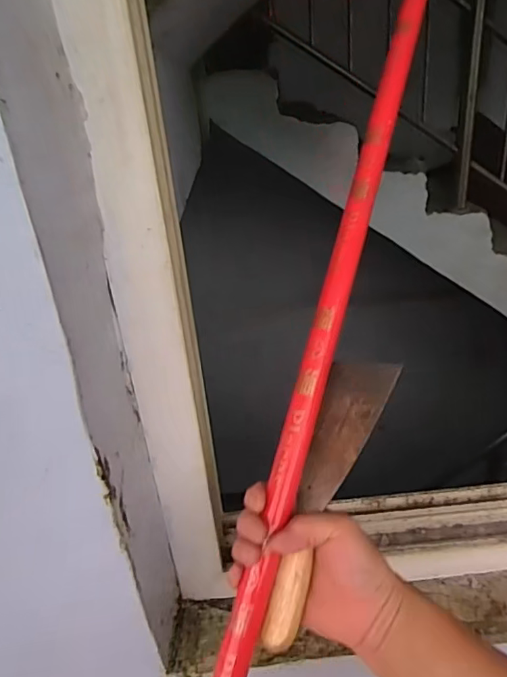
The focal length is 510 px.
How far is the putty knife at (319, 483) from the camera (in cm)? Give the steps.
Edges: (370, 362), (261, 642)
Physical size across the line of sight ≈ 22.2 cm
Size in pixels = √((370 − 261)² + (642 − 362)²) = 300 px
Depth = focal length × physical size ÷ size in pixels = 510 × 22.2 ÷ 300 = 37.7 cm
